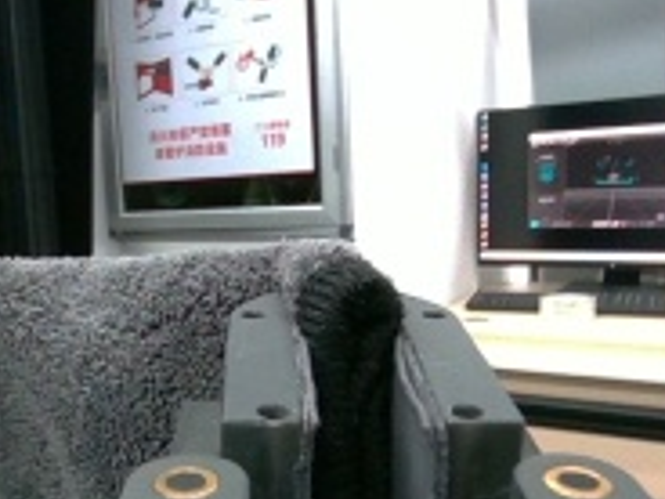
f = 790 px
measured depth of the spot at pixel x=366, y=229 ... 5.0 feet
sensor-to-poster seen at x=215, y=12 distance ... 5.4 feet
measured depth of the spot at pixel x=157, y=92 ... 5.7 feet
depth at the spot at pixel x=233, y=106 ... 5.4 feet
